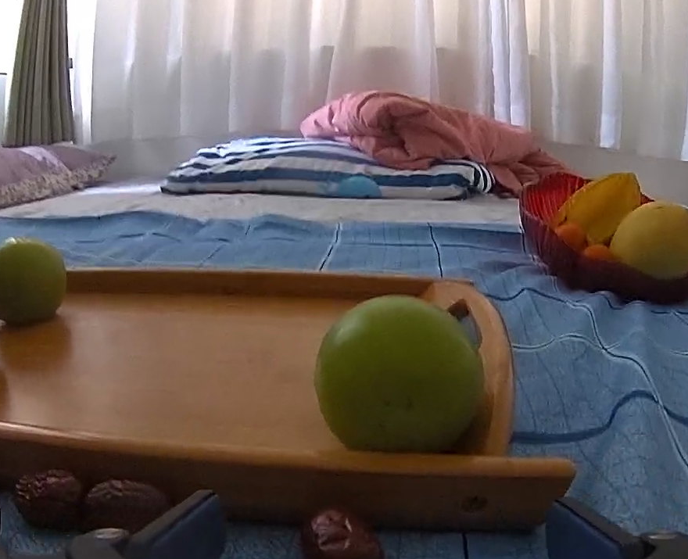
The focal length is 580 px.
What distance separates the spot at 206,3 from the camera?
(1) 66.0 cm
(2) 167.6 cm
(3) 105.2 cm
(2) 167.6 cm
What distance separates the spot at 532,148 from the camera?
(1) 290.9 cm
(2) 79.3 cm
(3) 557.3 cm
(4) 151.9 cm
(4) 151.9 cm
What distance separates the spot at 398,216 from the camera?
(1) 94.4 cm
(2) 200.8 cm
(1) 94.4 cm
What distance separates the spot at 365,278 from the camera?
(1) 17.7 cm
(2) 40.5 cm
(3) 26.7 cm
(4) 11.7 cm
(2) 40.5 cm
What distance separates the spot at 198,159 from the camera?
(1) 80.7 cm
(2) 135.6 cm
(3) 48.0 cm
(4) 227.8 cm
(2) 135.6 cm
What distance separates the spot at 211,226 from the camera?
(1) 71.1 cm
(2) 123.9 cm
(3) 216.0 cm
(1) 71.1 cm
